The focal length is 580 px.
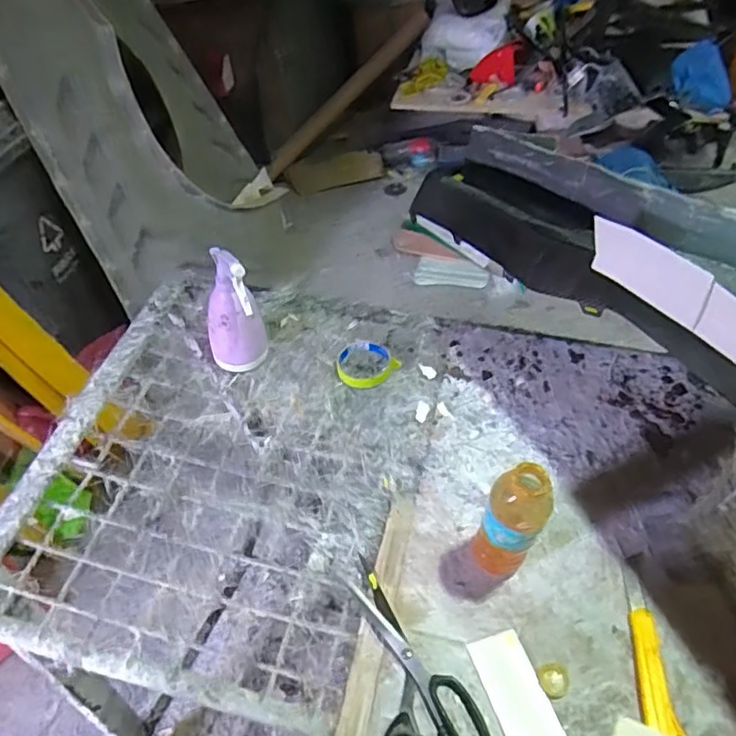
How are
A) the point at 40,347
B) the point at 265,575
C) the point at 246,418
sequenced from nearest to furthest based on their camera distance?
the point at 265,575 → the point at 246,418 → the point at 40,347

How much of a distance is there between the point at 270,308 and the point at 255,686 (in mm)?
561

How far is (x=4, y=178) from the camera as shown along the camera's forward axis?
1.346 metres

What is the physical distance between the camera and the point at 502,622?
2.111 ft

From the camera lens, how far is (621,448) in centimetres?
77.7

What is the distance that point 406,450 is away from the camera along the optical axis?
78.2 cm

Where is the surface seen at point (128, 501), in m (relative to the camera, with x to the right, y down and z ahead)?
(-0.311, 0.173, 0.750)

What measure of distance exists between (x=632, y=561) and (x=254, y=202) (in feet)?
5.279

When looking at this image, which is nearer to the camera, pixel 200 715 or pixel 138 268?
pixel 200 715

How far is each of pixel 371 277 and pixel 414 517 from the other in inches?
60.58

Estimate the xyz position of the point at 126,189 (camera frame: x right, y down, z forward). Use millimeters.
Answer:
(-644, -476, 1543)

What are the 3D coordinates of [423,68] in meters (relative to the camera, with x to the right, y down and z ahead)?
(0.213, -1.154, 2.222)

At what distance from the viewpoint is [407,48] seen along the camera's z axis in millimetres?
2439

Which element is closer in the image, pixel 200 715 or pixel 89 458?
pixel 89 458

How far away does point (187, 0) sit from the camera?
2055mm

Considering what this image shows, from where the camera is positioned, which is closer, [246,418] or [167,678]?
[167,678]

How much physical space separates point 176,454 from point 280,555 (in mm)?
207

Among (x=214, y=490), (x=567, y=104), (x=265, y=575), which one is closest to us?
(x=265, y=575)

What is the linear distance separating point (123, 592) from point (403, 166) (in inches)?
87.64

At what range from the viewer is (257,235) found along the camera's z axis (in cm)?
186.8

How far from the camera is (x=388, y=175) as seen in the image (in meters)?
2.483

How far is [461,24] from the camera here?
7.163ft

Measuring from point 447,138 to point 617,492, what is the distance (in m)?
2.036
